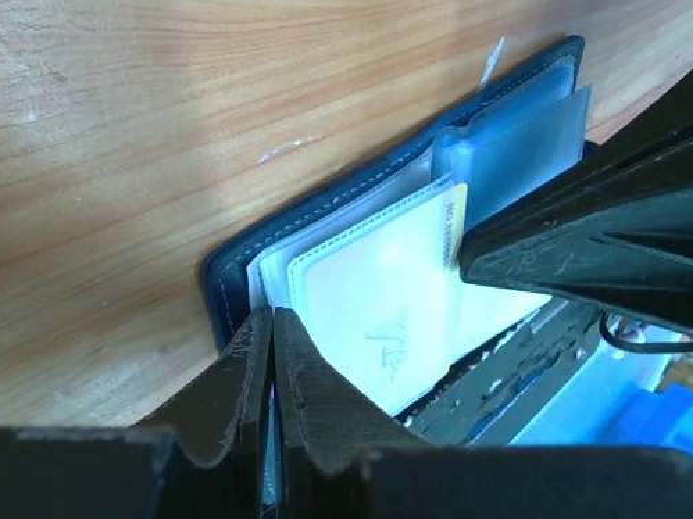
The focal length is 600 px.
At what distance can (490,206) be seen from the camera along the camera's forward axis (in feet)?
0.621

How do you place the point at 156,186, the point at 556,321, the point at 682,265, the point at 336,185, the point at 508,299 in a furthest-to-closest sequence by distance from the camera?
the point at 556,321
the point at 508,299
the point at 682,265
the point at 336,185
the point at 156,186

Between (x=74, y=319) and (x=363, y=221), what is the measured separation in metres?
0.073

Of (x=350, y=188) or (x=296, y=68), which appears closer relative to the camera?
(x=296, y=68)

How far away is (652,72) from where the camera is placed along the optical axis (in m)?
0.290

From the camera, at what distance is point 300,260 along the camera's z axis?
0.459 ft

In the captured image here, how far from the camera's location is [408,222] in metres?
0.162

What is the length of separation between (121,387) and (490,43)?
137 millimetres

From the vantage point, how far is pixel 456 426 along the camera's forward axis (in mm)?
316

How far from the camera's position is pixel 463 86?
17.6 centimetres

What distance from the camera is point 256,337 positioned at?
11.6 centimetres

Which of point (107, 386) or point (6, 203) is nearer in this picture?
point (6, 203)

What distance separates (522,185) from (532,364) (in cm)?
19.3

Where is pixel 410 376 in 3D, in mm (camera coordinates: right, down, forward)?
(21, 39, 205)

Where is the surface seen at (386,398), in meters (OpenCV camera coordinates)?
(0.013, 0.046, 0.201)

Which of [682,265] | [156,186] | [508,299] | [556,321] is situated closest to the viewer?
[156,186]

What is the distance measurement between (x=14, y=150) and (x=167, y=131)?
0.028 m

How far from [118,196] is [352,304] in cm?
7.5

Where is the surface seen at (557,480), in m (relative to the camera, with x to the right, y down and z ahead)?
(0.011, 0.012, 0.034)

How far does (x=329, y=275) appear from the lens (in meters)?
0.150

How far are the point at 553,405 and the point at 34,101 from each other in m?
0.444

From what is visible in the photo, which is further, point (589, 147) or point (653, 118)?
point (589, 147)

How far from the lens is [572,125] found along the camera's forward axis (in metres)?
0.203
